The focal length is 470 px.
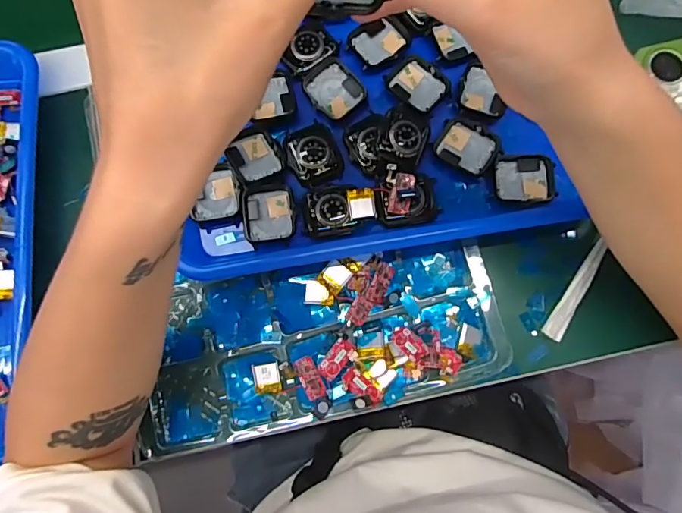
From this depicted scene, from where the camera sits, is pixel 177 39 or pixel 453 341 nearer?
pixel 177 39

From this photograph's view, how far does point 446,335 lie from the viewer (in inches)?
13.14

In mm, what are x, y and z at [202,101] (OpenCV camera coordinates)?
(-44, -49, 148)

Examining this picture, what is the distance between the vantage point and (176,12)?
0.140 meters

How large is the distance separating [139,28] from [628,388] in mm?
762

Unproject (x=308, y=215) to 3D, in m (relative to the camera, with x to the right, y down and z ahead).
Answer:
(-0.023, -0.029, 0.329)

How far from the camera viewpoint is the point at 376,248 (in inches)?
13.07

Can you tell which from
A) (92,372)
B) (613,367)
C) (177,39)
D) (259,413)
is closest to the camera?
(177,39)

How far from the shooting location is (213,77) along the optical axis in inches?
5.81

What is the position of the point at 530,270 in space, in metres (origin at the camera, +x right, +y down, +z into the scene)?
(0.143, 0.011, 0.350)

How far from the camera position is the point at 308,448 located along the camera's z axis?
0.504 metres

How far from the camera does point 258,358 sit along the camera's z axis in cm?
33.2

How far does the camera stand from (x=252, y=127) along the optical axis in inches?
13.43

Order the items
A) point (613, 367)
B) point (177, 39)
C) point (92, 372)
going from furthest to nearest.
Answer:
point (613, 367)
point (92, 372)
point (177, 39)

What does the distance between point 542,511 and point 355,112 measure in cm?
29.3

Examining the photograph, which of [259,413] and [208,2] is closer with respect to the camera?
[208,2]

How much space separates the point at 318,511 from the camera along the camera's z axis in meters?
0.350

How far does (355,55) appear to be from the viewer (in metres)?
0.352

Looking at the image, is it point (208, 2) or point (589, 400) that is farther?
point (589, 400)

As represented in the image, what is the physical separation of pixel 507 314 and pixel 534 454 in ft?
0.544

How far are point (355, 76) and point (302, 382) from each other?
0.227 meters

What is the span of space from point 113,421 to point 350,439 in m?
0.279

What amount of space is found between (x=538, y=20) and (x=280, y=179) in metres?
0.207
